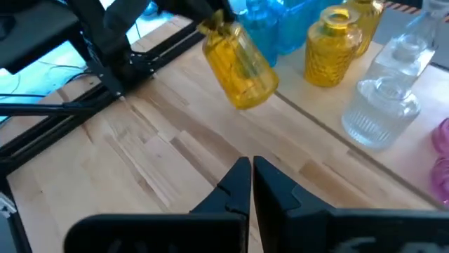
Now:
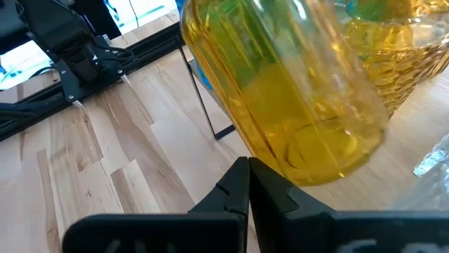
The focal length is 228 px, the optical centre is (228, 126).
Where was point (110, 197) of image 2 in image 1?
[176, 156]
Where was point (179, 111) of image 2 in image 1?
[206, 94]
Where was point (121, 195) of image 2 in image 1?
[183, 153]
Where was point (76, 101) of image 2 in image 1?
[122, 96]
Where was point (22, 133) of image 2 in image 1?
[83, 125]
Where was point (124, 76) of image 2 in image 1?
[154, 73]
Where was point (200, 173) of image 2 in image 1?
[235, 131]
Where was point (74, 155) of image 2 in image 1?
[135, 133]
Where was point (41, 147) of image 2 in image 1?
[105, 132]
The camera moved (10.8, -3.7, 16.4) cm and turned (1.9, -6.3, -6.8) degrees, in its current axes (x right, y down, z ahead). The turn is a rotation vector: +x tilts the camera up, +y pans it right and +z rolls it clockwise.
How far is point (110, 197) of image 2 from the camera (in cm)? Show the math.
Match in image 1: (176, 156)
Lens distortion: small
Corrected for the turn = (176, 156) rotated by (-1.9, 6.3, 6.8) degrees = (198, 158)
Parallax in x = 198 - 110 = 88 px
Pixels from centre = 198 - 228 = -30 px
Depth = (focal length * move right - pixels from centre * move ahead) / parallax = (228 * 10.8 - (-30) * 16.4) / 88 = (2462.4 - (-492)) / 88 = 2954.4 / 88 = 33.6 cm
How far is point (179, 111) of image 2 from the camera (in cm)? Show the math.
Match in image 1: (206, 94)
Lens distortion: small
Corrected for the turn = (206, 94) rotated by (-1.9, 6.3, 6.8) degrees = (235, 101)
Parallax in x = 235 - 179 = 56 px
Pixels from centre = 235 - 228 = 7 px
Depth = (focal length * move right - pixels from centre * move ahead) / parallax = (228 * 10.8 - 7 * 16.4) / 56 = (2462.4 - 114.8) / 56 = 2347.6 / 56 = 41.9 cm
